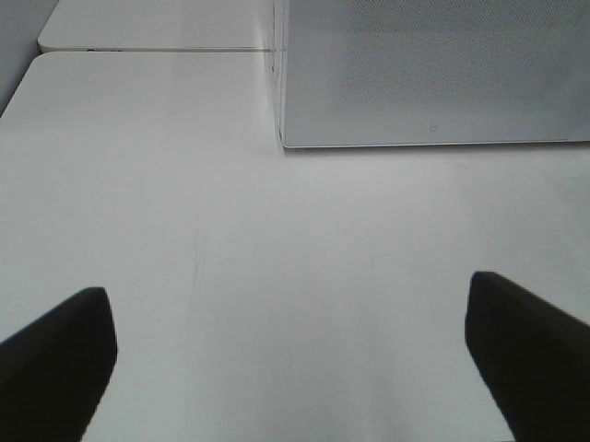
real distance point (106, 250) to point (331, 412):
0.256 m
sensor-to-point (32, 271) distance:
0.425 m
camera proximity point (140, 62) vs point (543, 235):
point (543, 235)
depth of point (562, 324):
0.090 m
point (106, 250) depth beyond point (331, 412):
0.097 m
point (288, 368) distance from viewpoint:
0.368 m
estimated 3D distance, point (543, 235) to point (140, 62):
0.570 m
